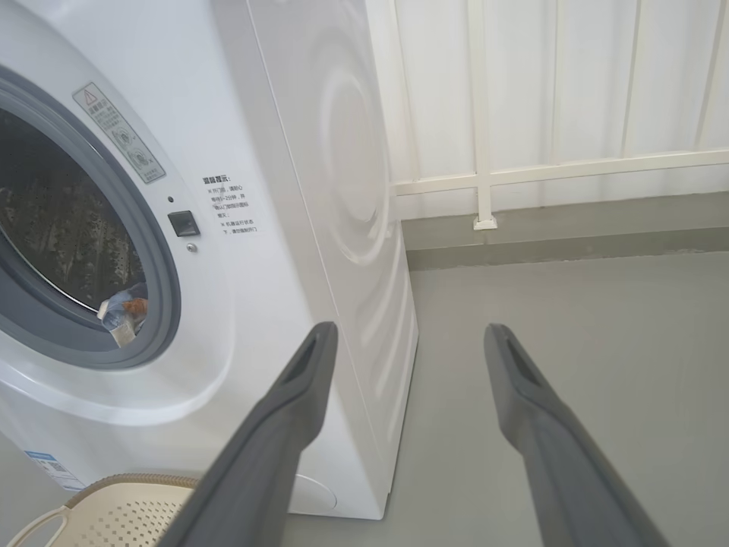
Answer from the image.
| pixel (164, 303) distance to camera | 0.396 m. |
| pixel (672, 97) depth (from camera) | 0.973 m. |
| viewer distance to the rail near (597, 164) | 1.059 m. |
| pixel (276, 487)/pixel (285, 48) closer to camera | Pixel (276, 487). |
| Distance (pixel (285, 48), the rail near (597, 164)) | 1.056 m. |
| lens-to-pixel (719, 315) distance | 0.724 m. |
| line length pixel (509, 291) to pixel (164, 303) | 0.842 m. |
